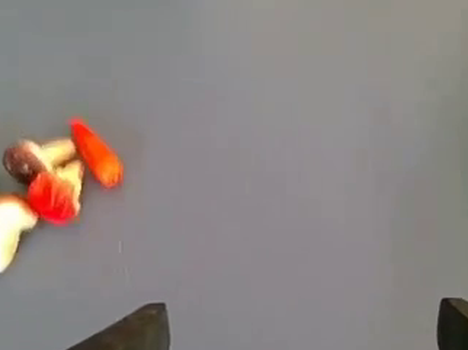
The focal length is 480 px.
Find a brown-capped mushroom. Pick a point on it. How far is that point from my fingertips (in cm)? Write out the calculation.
Where the fingertips would meet: pixel (296, 325), depth ~ 10.9 cm
Brown-capped mushroom: pixel (29, 159), depth ~ 24.2 cm
Ahead = object depth - fingertip depth = 24.2 - 10.9 = 13.3 cm
Right of the fingertips ~ -12.3 cm
Down from the fingertips ~ -6.3 cm
Distance = sqrt(ahead**2 + right**2 + down**2) = sqrt(13.3**2 + (-12.3)**2 + (-6.3)**2) = 19.2 cm
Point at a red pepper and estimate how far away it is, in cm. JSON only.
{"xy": [103, 164], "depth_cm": 24.9}
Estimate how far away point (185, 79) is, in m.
0.30
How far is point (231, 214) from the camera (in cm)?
25.1
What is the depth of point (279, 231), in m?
0.25
